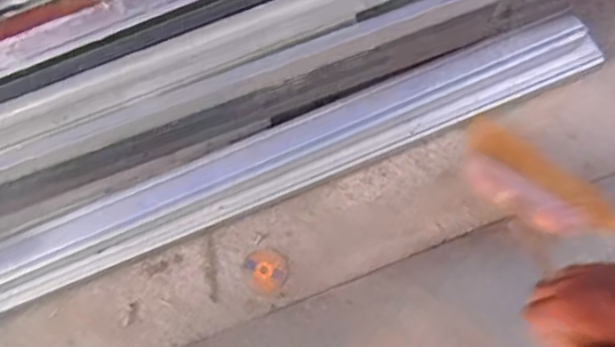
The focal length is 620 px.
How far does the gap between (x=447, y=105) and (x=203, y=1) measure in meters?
0.487

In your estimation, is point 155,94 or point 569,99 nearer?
point 155,94

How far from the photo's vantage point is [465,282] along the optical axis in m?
1.140

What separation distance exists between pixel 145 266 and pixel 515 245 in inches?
27.16

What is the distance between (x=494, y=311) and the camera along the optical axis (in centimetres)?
112.3

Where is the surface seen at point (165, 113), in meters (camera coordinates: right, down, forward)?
(-0.252, -0.107, 1.105)

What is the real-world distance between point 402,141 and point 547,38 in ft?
1.074

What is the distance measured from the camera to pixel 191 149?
1.135 m

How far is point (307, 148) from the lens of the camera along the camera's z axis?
1.173 m

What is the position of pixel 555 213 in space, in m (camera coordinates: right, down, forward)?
(0.426, 0.070, 1.069)

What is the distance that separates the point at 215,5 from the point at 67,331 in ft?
2.138

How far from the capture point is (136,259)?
3.831 feet

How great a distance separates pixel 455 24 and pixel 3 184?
84.5cm

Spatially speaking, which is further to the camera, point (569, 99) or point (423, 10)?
point (569, 99)

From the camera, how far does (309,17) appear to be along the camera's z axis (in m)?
1.098

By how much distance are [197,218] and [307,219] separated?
0.205 meters

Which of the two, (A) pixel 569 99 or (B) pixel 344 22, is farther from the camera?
(A) pixel 569 99

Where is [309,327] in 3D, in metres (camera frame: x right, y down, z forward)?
(0.004, 0.276, 1.114)

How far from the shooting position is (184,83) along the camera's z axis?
3.641 ft

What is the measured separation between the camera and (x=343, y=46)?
110.9cm

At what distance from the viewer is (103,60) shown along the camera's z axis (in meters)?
1.086
